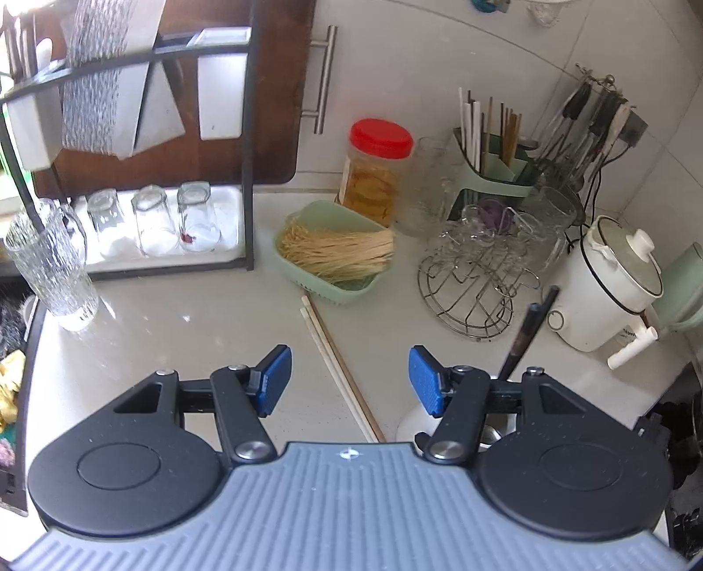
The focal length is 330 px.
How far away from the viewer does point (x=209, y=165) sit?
About 0.392 metres.
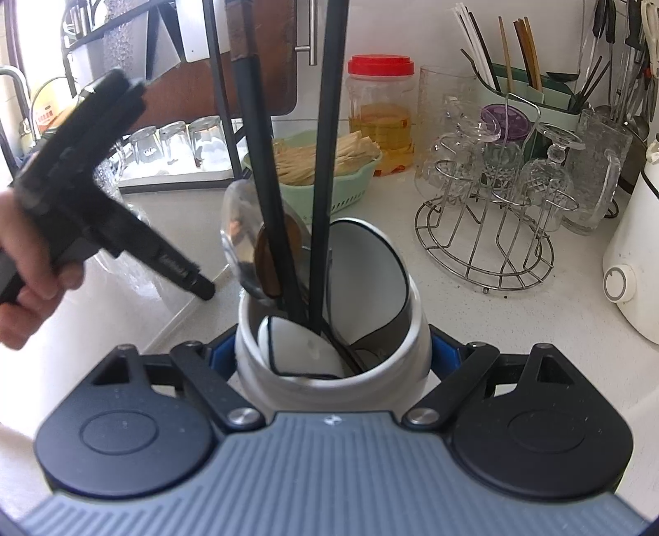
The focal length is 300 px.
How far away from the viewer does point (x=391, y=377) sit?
About 0.089 metres.
